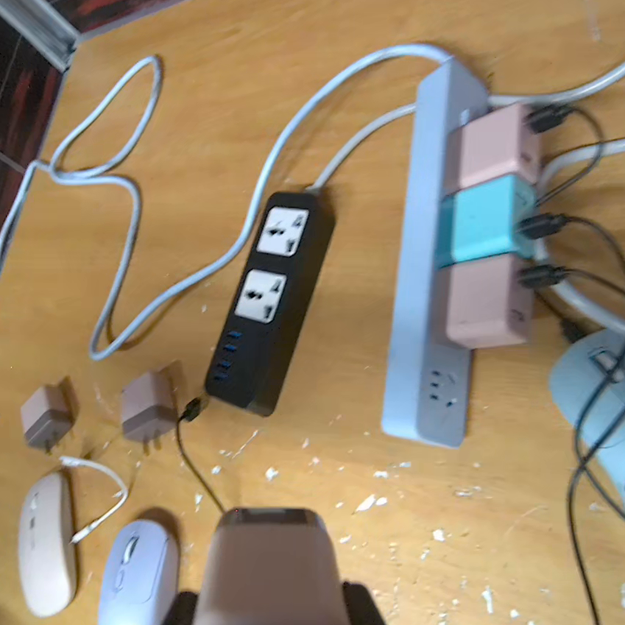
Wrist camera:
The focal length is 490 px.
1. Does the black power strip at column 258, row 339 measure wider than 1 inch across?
yes
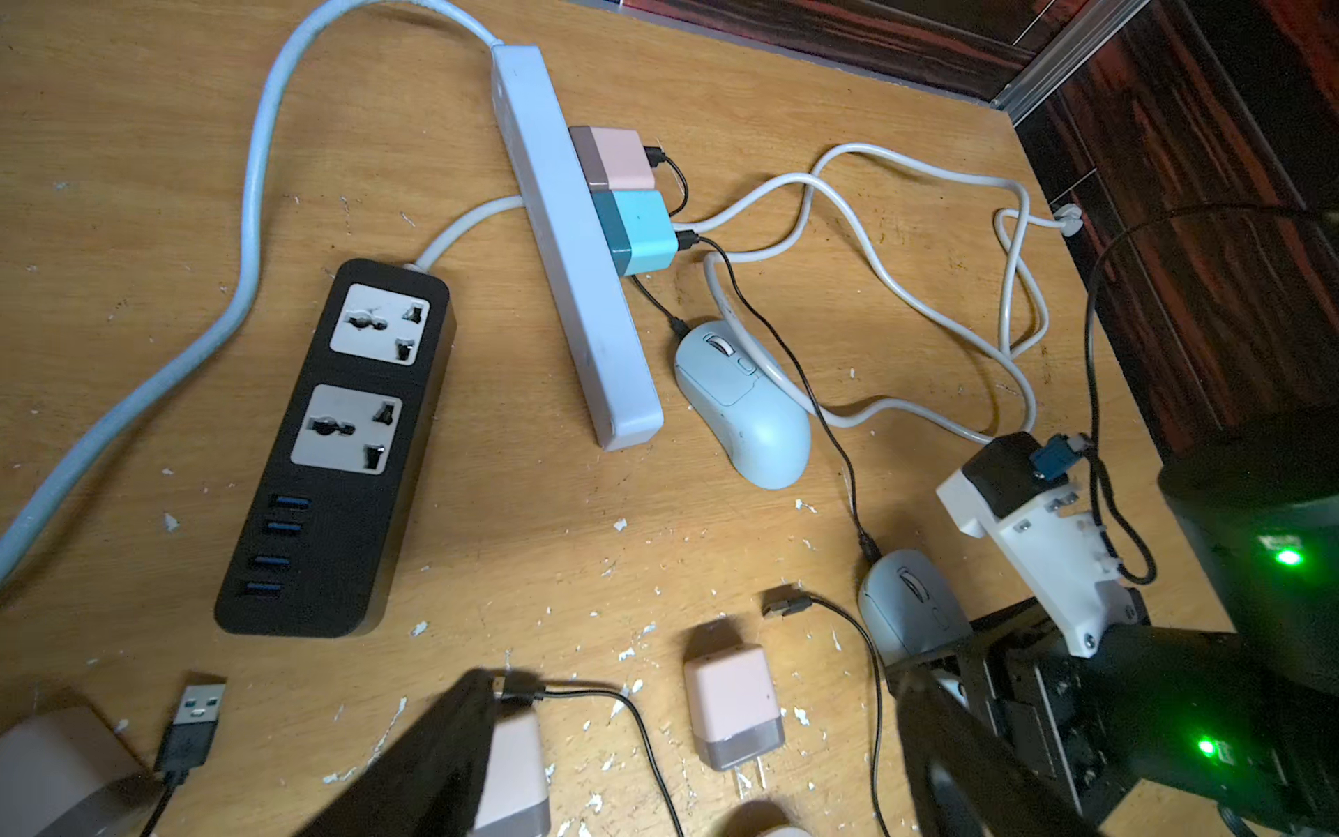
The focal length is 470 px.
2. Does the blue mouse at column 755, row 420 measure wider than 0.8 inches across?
yes
